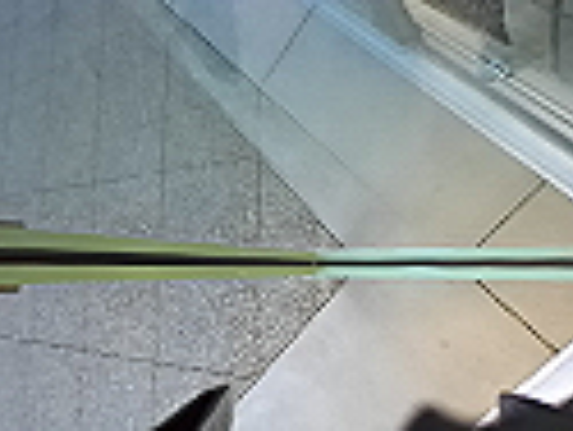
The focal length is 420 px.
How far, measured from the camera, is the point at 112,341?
6.543 ft

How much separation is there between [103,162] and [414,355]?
1.814m

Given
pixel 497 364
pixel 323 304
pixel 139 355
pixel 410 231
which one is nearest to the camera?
pixel 497 364

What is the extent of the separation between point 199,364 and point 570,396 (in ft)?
4.171

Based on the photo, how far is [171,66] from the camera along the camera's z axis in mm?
2011

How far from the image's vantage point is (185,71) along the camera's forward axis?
1953 millimetres

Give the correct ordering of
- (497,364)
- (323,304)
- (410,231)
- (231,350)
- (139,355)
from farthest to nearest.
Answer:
(139,355), (231,350), (323,304), (410,231), (497,364)

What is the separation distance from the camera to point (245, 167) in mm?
1664

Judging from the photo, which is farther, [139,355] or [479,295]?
[139,355]

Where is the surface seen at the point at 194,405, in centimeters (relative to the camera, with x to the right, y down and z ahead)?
(-2.9, 6.1, 13.3)

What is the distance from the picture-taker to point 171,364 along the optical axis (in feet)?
5.785

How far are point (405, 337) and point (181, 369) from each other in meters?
0.993

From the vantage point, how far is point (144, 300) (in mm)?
1893

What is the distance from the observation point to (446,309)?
3.693 ft

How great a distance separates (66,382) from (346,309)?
165.0 cm

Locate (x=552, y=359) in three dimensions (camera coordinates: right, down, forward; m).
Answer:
(0.635, 0.346, 0.953)

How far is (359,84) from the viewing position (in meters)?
1.372

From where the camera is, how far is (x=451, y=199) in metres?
1.183

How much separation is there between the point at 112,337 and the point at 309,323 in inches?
43.44

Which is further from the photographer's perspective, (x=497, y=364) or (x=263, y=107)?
(x=263, y=107)

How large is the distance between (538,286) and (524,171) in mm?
307

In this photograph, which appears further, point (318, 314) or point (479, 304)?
point (318, 314)

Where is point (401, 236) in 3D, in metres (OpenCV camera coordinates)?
(0.353, 0.063, 1.255)
